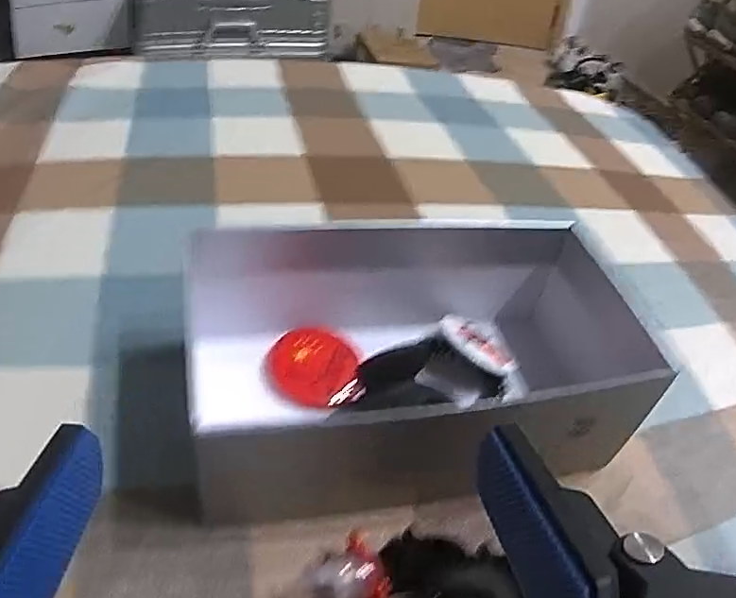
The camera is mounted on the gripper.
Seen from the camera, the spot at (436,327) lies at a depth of 29.0 cm.
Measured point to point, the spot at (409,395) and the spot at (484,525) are 6.2 cm apart.
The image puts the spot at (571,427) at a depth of 20.7 cm.
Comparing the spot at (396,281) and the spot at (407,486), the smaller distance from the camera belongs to the spot at (407,486).
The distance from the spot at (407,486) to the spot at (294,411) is 6.1 cm.
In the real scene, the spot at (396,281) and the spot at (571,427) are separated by 10.3 cm, point to point.
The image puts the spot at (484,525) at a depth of 21.6 cm.
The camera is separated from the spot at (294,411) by 24.0 cm.
